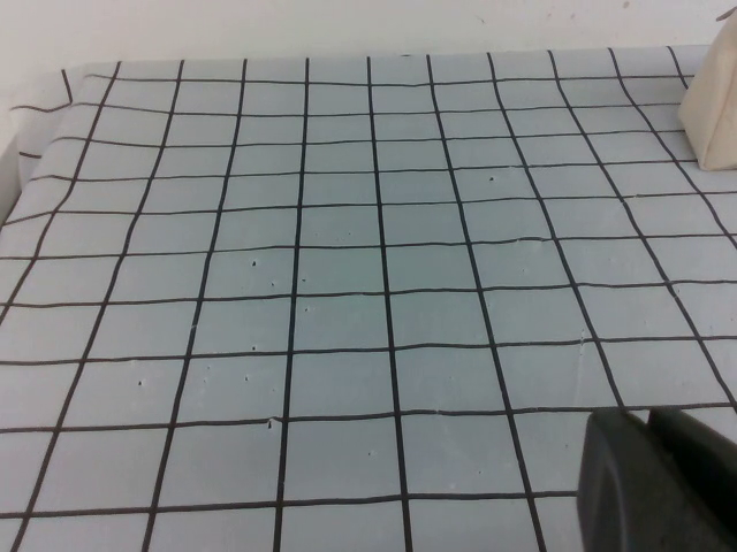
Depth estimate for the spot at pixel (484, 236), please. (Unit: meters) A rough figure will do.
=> Estimated at 0.40 meters.
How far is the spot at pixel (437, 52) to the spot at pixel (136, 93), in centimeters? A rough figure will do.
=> It's about 24 centimeters.
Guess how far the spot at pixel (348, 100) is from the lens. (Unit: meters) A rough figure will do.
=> Its depth is about 0.53 meters.
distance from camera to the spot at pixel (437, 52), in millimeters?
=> Looks like 570 millimeters.
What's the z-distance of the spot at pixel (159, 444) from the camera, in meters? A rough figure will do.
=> That's 0.29 meters.
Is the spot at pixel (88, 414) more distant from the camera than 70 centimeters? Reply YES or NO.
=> NO
